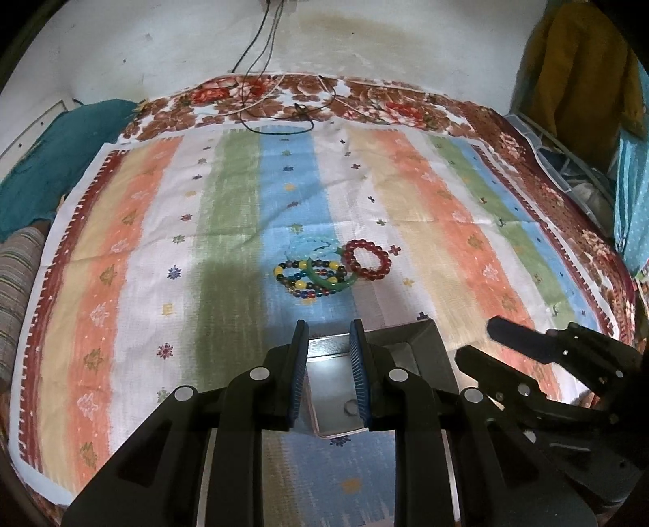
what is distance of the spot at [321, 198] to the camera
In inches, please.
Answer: The depth is 16.6 inches.
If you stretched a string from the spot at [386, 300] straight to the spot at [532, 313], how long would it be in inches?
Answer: roughly 11.7 inches
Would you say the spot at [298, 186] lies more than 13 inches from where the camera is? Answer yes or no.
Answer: yes
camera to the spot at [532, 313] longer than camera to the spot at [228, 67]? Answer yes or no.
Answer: no
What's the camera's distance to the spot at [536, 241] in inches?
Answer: Its depth is about 18.4 inches.
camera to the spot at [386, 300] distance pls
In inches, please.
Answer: 12.7 inches from the camera.
